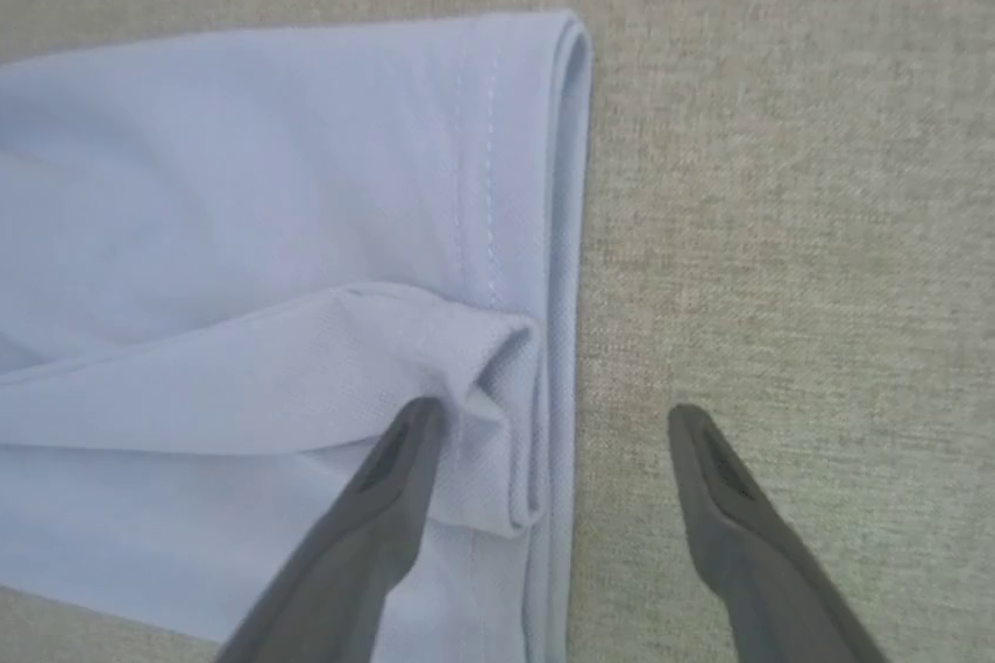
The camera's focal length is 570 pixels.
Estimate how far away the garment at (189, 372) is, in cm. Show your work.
Actual size ≈ 14.9 cm
Edge pixels: (189, 37), (189, 633)
Size in pixels = 633 - 37 = 596 px
Depth = focal length * actual size / size in pixels = 570 * 14.9 / 596 = 14.2 cm
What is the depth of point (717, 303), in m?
0.107
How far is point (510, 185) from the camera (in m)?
0.106
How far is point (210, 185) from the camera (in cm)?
12.9
